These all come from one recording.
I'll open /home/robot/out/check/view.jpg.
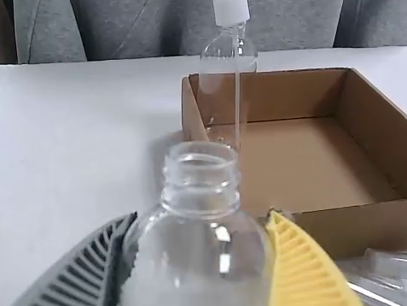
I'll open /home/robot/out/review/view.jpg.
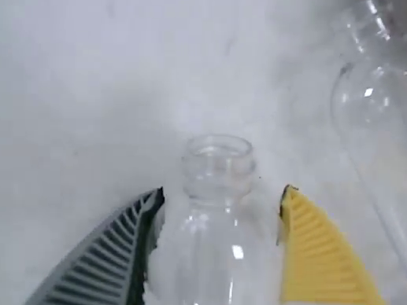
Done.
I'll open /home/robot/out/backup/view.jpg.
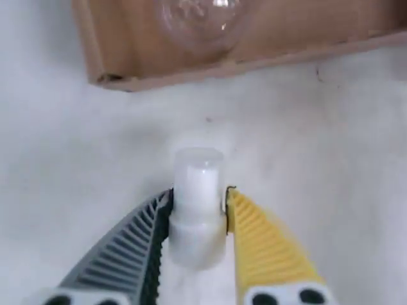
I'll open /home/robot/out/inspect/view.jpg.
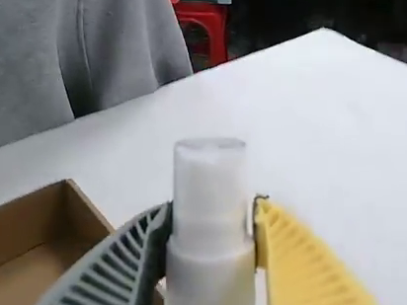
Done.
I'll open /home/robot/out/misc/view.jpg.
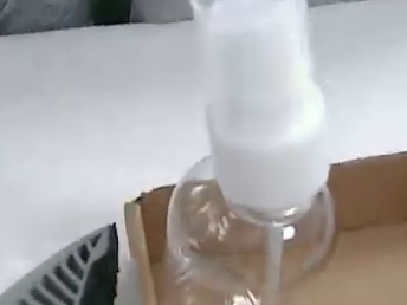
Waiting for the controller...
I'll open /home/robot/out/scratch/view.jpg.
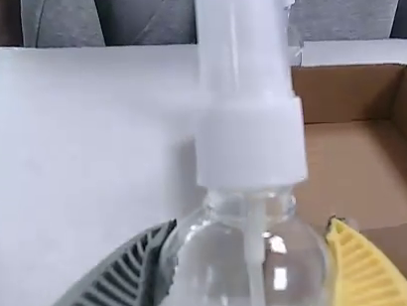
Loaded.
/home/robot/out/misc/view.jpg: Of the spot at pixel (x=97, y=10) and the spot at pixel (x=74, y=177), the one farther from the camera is the spot at pixel (x=97, y=10).
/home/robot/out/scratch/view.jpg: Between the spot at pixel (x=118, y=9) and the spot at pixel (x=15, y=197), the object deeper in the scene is the spot at pixel (x=118, y=9).
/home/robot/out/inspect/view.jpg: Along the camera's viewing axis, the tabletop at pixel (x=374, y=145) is 48 centimeters out.
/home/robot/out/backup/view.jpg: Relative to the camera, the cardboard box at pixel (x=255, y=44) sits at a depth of 14 centimeters.
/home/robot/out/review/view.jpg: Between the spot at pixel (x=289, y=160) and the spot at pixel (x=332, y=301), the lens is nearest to the spot at pixel (x=332, y=301).
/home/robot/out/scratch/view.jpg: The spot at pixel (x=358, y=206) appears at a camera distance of 33 centimeters.
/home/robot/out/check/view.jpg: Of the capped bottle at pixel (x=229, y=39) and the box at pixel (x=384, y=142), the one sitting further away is the box.
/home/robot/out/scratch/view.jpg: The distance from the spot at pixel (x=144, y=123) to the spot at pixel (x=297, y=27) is 26 centimeters.
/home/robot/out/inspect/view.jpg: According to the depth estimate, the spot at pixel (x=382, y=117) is 52 centimeters from the camera.
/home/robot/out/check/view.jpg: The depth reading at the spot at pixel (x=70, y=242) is 29 centimeters.
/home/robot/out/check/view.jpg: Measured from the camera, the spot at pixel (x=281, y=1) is 53 centimeters away.
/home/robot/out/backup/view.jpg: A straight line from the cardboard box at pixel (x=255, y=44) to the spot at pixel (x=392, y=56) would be 7 centimeters long.
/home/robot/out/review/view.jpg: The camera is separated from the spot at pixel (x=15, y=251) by 15 centimeters.
